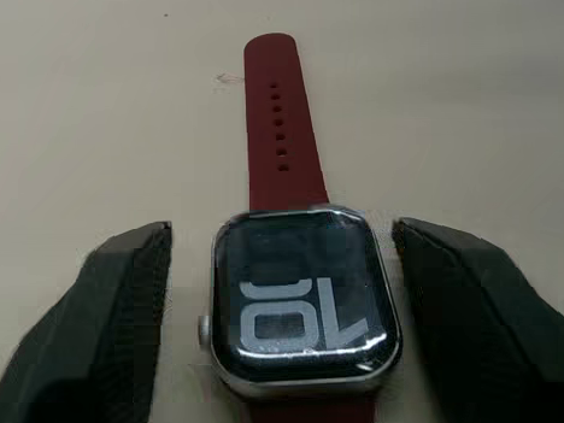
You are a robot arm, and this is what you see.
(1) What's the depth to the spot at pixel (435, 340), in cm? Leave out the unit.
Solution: 9
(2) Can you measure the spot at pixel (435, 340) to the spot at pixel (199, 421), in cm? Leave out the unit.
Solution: 5
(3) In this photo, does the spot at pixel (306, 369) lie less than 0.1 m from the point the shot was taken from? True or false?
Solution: True.
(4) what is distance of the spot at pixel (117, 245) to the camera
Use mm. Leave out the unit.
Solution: 84
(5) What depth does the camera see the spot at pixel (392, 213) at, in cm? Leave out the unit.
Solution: 12
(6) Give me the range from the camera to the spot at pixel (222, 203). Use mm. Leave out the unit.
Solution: 125
